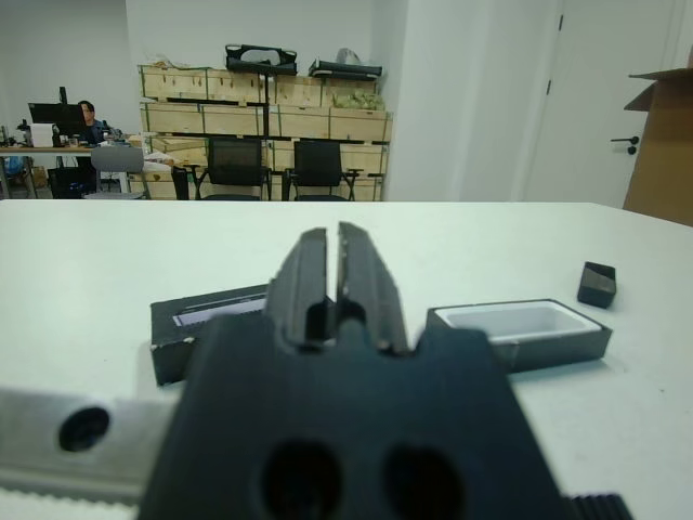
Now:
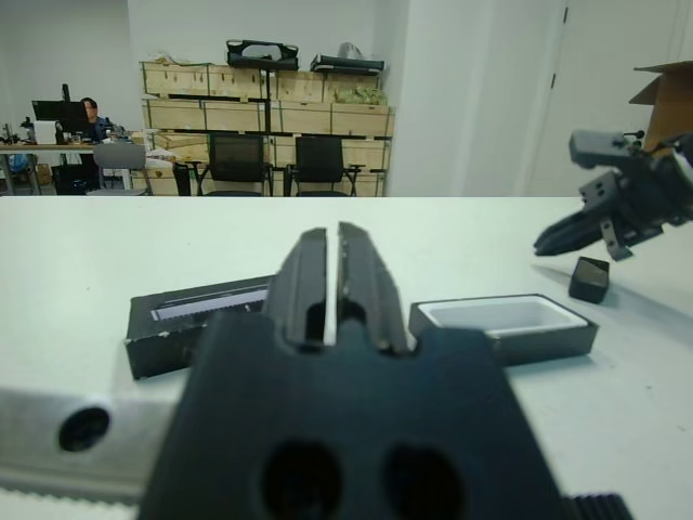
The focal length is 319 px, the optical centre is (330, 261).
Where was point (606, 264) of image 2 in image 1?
[612, 270]
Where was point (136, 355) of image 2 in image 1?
[161, 361]
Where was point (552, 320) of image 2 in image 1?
[566, 325]
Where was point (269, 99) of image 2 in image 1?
[267, 103]
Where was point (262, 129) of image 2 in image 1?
[260, 133]
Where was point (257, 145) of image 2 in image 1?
[255, 149]
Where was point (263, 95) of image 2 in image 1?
[262, 100]
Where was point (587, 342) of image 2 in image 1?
[601, 347]
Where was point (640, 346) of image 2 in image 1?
[650, 349]
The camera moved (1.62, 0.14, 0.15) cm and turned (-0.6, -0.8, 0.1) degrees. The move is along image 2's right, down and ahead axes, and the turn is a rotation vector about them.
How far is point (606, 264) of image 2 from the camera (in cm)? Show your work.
In image 1: (612, 270)
Lens distortion: small
Corrected for the turn = (612, 270) rotated by (0.6, 0.8, -0.1) degrees = (620, 266)
Parallax in x = 620 - 606 = 14 px
Pixels from centre = 620 - 330 = 290 px
Depth = (focal length × move right - pixels from centre × move ahead) / parallax = (319 × 1.62 - 290 × 0.15) / 14 = (516.78 - 43.5) / 14 = 473.28 / 14 = 33.8 cm
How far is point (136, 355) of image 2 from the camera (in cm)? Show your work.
In image 1: (161, 361)
Lens distortion: small
Corrected for the turn = (161, 361) rotated by (0.6, 0.8, -0.1) degrees = (167, 357)
Parallax in x = 167 - 136 = 31 px
Pixels from centre = 167 - 330 = -163 px
Depth = (focal length × move right - pixels from centre × move ahead) / parallax = (319 × 1.62 - (-163) × 0.15) / 31 = (516.78 - (-24.45)) / 31 = 541.23 / 31 = 17.5 cm
